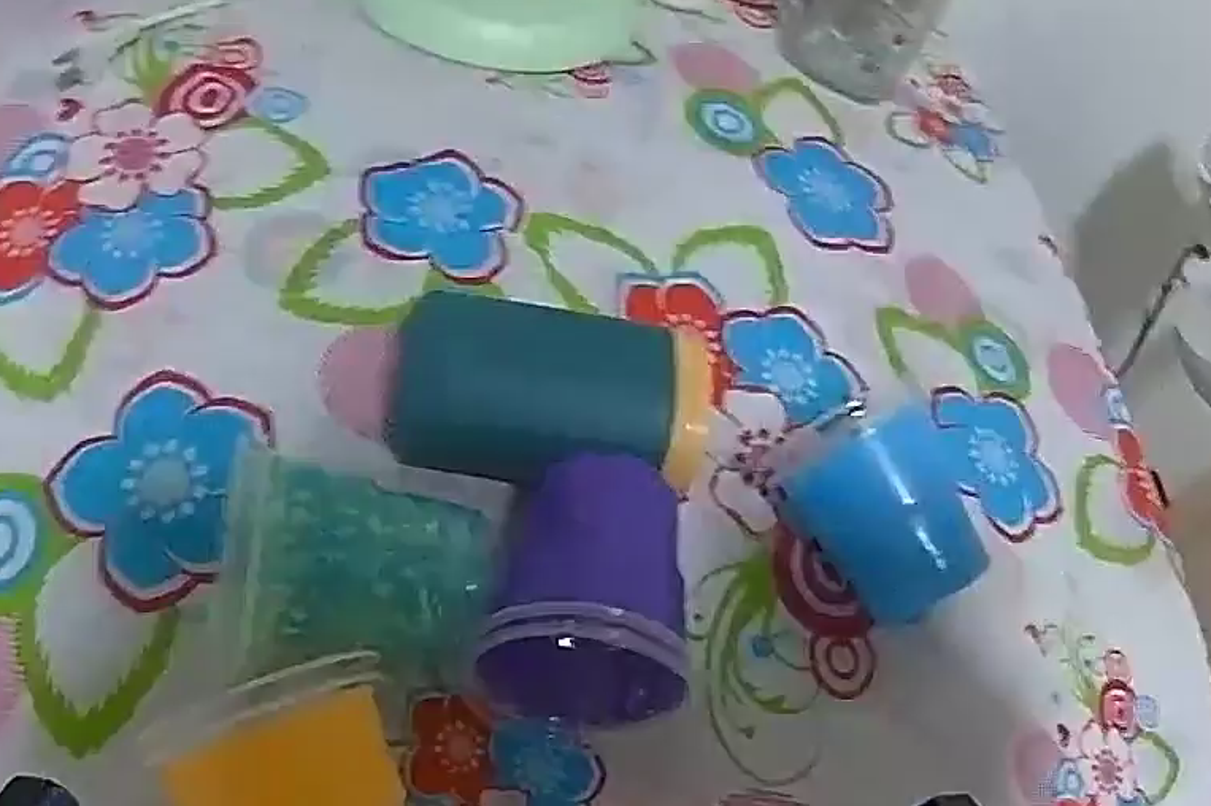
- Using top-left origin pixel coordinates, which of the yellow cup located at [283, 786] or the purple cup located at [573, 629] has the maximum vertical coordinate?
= the yellow cup
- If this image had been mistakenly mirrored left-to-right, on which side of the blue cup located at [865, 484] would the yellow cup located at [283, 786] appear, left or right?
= right
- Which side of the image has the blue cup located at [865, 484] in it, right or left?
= right
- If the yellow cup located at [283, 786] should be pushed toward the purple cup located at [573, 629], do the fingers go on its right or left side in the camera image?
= left
